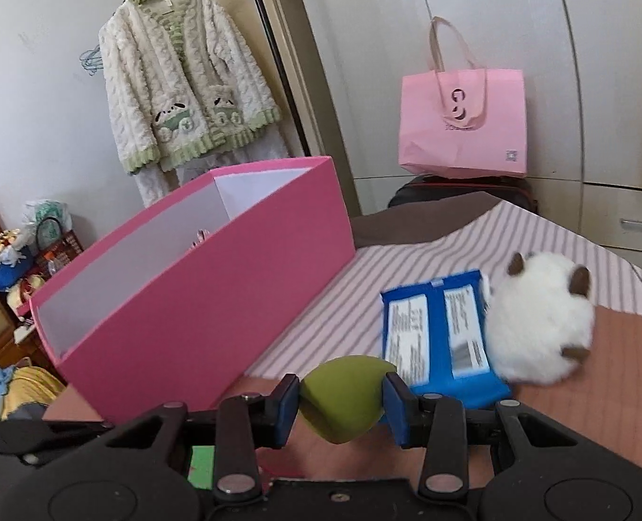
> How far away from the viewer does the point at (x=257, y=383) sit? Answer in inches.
8.4
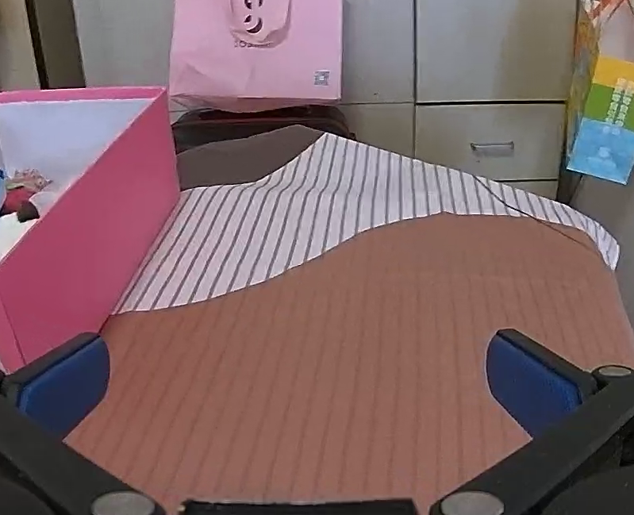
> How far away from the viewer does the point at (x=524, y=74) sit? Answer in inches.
38.1
